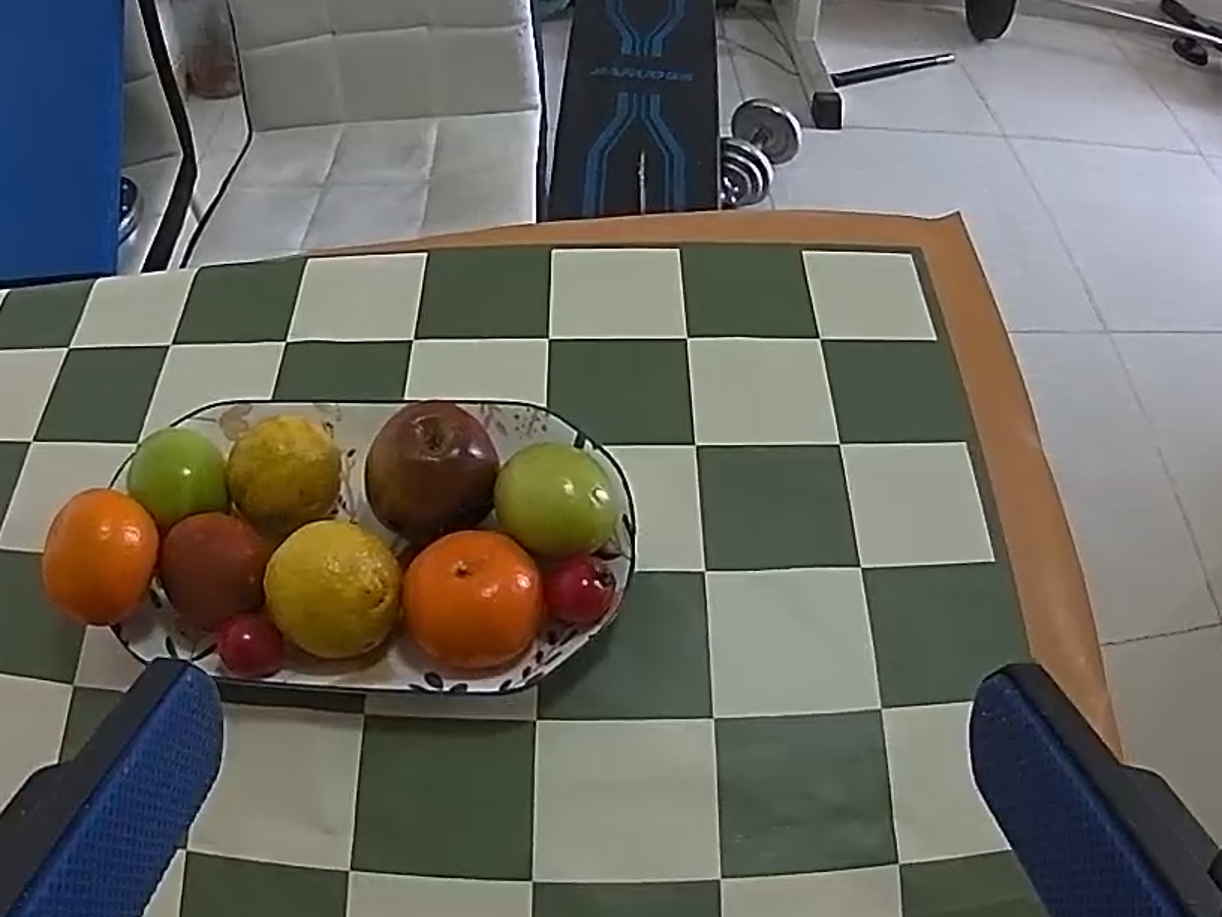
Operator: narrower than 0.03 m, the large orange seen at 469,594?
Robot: No
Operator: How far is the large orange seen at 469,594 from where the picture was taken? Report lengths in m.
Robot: About 0.375 m
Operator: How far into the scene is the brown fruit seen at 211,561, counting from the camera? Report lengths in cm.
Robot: About 38.0 cm
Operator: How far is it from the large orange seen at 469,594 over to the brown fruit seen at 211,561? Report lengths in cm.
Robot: About 11.8 cm
